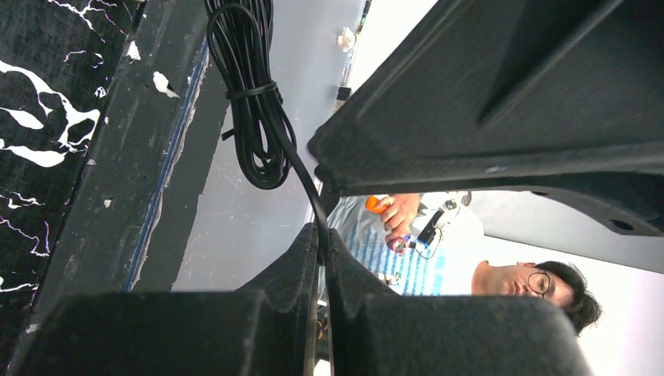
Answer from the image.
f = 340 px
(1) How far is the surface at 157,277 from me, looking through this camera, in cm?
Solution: 27.2 cm.
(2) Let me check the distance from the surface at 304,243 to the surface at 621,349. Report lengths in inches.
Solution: 94.8 in.
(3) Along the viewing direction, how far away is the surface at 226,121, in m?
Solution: 0.327 m.
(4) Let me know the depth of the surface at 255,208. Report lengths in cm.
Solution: 43.7 cm.
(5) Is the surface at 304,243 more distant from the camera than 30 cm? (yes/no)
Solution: No.
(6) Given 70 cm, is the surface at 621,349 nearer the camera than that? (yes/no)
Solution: No.
